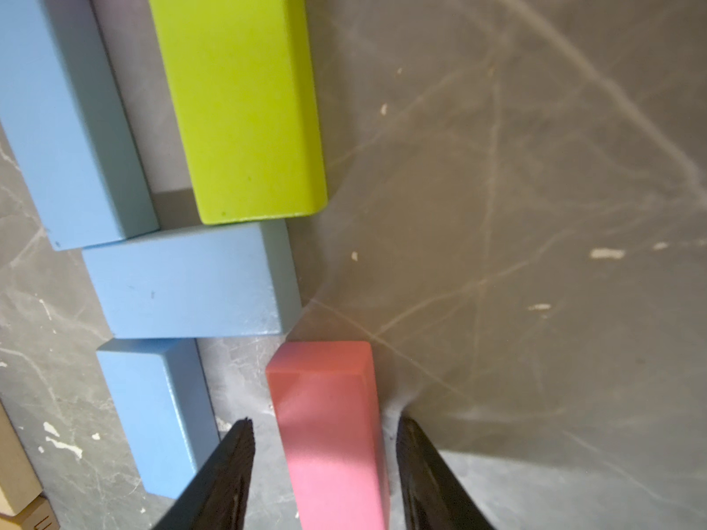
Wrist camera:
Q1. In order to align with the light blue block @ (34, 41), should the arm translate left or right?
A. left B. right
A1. A

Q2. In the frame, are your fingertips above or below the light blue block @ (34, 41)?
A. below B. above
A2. A

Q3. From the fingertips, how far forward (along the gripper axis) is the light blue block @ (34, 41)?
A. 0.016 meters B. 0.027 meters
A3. B

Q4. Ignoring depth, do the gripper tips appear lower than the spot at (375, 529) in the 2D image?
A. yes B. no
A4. B

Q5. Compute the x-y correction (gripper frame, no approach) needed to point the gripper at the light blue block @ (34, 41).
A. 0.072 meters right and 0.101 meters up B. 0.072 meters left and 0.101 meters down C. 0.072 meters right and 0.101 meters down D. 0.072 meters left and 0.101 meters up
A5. D

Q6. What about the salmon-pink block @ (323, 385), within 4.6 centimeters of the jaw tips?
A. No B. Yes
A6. B

